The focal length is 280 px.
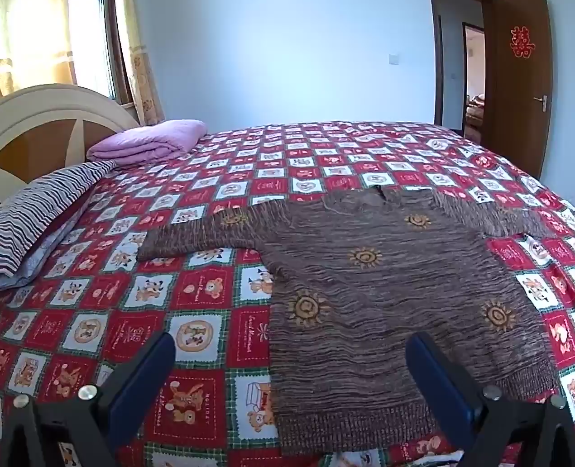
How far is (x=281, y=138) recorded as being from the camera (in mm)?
1182

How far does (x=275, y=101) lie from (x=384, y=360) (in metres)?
2.27

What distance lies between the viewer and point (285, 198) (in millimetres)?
646

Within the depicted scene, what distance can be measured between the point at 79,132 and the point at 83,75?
0.49 meters

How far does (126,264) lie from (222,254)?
0.636ft

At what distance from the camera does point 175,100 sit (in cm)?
206.9

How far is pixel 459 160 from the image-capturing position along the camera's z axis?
2.749ft

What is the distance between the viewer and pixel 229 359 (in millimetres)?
294

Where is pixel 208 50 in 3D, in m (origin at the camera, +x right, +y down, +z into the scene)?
(-0.653, -1.541, 1.876)

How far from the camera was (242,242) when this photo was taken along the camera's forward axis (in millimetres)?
480

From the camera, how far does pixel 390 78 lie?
2.06m

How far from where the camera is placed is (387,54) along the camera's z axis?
195.1cm

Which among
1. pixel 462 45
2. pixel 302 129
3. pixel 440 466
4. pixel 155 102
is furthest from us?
pixel 462 45

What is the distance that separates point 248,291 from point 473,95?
499.8 centimetres

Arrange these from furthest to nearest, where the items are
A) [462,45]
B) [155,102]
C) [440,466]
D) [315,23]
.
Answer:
[462,45] → [315,23] → [155,102] → [440,466]

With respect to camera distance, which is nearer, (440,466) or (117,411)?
(117,411)

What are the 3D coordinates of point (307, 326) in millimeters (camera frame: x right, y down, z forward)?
(24, 112, 319)

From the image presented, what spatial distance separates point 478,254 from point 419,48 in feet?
8.03

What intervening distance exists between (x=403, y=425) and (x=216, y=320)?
26.1cm

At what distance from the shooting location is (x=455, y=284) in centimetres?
34.8

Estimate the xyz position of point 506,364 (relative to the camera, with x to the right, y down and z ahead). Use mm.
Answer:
(270, 154, 231)
